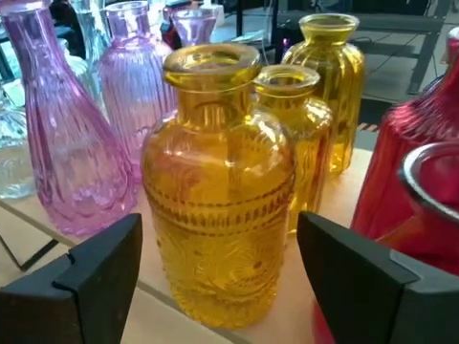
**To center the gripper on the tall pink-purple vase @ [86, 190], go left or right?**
Left.

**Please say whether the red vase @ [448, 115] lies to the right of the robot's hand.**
Yes.

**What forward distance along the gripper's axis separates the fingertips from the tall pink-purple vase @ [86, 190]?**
3.5 in.

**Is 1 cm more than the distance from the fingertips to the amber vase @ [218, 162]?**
No.

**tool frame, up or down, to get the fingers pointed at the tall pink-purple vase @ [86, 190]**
Down.

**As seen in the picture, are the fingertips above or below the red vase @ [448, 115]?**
Below.

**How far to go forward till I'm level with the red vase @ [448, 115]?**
1.0 in.

